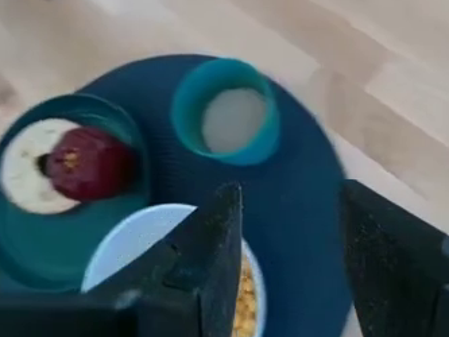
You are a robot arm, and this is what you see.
Operator: To get the cup sliding toward the red fruit at (92,159), which side of it do I hit, left or right, camera view?
Robot: Right
Operator: If things can only be pushed rightward in the camera's view, which of the cup or the red fruit at (92,159) should be pushed to widen the gap between them?
Robot: The cup
Operator: Which way should the teal plate at (41,246) slide to reach the nearer side edge of the photo, left or right?
Robot: Left
Operator: Which side of the frame, right or left, is free of the teal plate at (41,246)?
Robot: Right
